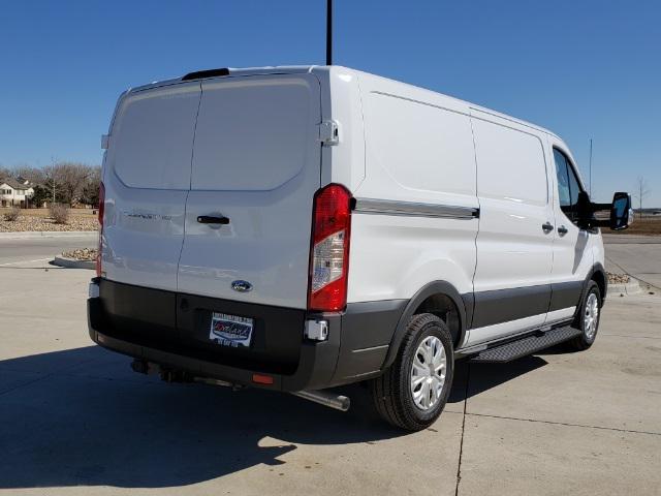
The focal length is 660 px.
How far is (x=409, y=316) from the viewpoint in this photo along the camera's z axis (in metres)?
4.04

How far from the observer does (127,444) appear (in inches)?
159

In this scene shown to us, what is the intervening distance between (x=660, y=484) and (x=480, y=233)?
1921 mm

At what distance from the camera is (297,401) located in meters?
5.01

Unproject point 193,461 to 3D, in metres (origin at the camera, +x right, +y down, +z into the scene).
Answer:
(-0.79, 1.23, 3.82)

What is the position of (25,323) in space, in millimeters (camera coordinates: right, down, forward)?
(-3538, 880, 7707)

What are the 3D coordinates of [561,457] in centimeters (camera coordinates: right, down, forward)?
(138, 125, 396)

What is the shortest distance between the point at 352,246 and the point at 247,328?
0.77 m

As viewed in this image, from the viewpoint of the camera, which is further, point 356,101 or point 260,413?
point 260,413

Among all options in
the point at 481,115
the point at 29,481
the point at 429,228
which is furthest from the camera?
the point at 481,115

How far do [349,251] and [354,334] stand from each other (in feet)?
1.53

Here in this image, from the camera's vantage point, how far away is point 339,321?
356cm

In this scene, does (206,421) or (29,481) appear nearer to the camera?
(29,481)

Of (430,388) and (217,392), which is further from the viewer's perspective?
(217,392)

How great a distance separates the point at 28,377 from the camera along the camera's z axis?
5.44 metres

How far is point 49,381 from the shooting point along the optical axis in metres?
5.34

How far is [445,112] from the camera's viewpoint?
177 inches

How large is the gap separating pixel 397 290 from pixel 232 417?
1.57 metres

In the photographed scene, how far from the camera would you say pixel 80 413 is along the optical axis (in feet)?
15.0

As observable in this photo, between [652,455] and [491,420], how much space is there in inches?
40.4

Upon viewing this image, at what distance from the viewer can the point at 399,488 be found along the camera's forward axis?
3.50m

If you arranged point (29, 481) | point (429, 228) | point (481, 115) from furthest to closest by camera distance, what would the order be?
point (481, 115) > point (429, 228) > point (29, 481)

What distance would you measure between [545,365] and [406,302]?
302cm
